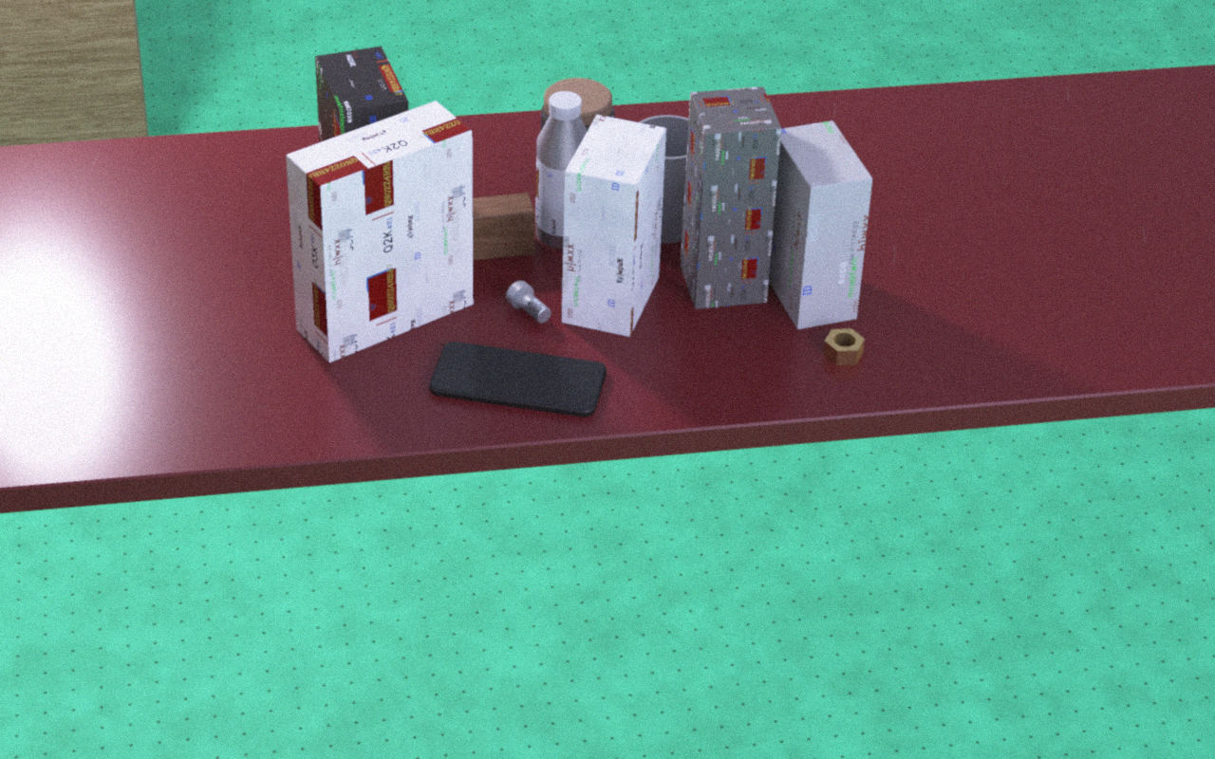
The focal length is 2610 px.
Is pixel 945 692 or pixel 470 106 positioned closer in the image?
pixel 945 692

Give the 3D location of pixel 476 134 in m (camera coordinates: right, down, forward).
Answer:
(-0.134, -0.250, 2.657)

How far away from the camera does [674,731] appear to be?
316.8 centimetres

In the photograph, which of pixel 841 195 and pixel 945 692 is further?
pixel 945 692

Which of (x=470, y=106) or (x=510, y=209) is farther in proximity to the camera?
(x=470, y=106)

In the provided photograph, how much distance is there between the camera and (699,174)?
7.757 feet

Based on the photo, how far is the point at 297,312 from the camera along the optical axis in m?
2.384

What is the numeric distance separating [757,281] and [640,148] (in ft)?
0.604

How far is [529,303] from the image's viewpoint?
2.413 metres

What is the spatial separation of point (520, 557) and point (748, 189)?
1136 millimetres

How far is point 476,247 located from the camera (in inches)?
97.67

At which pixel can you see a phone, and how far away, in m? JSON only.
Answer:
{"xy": [518, 379], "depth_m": 2.342}

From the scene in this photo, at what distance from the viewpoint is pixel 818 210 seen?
233.9 centimetres

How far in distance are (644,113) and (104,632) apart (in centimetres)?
106.3

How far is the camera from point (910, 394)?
235.4cm

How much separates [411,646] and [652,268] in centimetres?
97.7

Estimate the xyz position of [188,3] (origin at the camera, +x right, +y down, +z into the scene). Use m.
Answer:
(-0.712, -0.640, 4.432)

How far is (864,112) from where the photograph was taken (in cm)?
270.8
